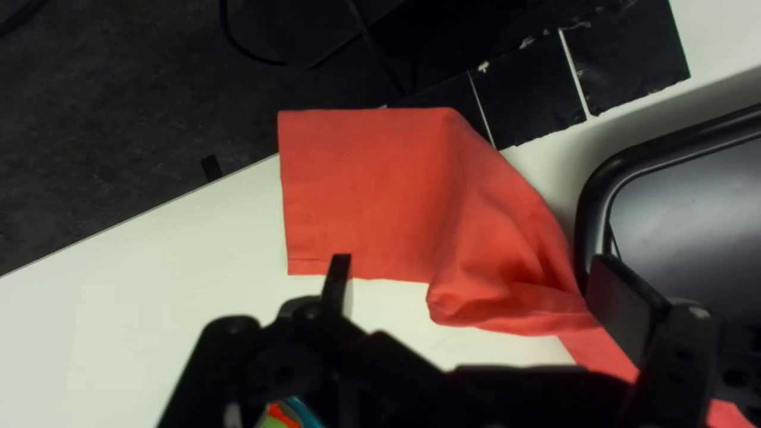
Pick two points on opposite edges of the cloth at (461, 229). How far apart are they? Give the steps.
Physical span ≈ 10.1 cm
Edges: (434, 321), (487, 143)
Span in pixels = √((487 − 434)² + (321 − 143)²) = 186 px
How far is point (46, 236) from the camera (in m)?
1.370
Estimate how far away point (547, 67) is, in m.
0.230
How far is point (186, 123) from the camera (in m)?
1.184
